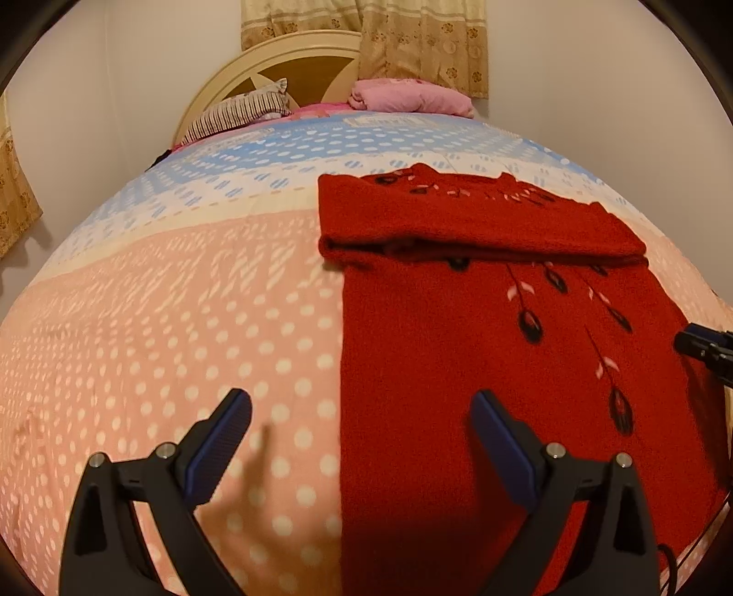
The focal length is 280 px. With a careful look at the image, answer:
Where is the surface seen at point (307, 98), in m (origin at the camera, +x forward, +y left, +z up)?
(1.301, 0.305, 1.277)

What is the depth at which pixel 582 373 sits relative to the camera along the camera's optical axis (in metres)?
0.131

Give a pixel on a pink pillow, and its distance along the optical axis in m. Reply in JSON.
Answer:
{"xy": [412, 96], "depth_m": 0.968}

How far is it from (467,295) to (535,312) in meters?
0.053

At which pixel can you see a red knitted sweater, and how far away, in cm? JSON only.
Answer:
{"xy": [439, 348], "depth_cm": 15.5}

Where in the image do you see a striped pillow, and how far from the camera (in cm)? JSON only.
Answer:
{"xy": [237, 113], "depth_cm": 109.3}

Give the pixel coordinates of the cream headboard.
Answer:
[256, 63]

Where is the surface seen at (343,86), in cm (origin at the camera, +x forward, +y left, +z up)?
(126.0, 8.5, 133.0)

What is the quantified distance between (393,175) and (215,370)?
329 mm

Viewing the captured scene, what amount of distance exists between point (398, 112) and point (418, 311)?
47.81 inches

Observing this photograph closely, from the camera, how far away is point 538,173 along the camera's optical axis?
0.417 meters

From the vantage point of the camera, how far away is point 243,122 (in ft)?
3.667

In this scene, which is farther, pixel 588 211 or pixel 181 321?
pixel 588 211

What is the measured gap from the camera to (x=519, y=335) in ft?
0.513

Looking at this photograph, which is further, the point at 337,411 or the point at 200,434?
the point at 337,411

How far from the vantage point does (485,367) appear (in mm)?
144

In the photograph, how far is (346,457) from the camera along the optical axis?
0.393 feet

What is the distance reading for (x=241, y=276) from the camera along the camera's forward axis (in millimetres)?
225

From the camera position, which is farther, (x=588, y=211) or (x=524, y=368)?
(x=588, y=211)

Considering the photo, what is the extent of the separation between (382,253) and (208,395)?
0.512 feet

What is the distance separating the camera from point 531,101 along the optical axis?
1264 millimetres
